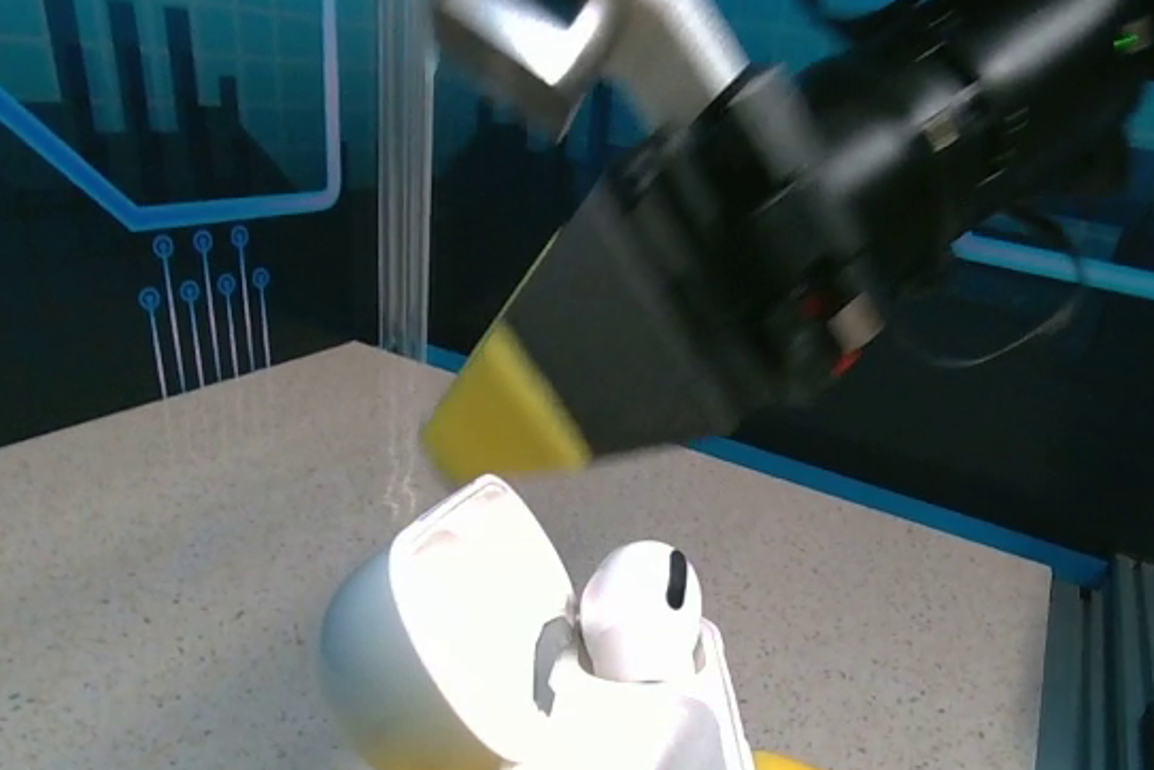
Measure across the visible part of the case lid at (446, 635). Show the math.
Actual span ≈ 2.0 cm
Edges: (390, 548), (525, 756)
Span in the image = √((525 − 390)² + (756 − 548)²) = 248 px
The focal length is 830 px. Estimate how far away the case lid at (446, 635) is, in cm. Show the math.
Distance from the camera = focal length × actual span / span in the image = 830 × 2.0 / 248 = 6.7 cm
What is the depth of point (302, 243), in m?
0.780
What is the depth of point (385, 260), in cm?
87.3
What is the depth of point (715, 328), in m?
0.183
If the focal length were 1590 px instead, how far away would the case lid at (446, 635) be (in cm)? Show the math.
Distance from the camera = focal length × actual span / span in the image = 1590 × 2.0 / 248 = 12.8 cm
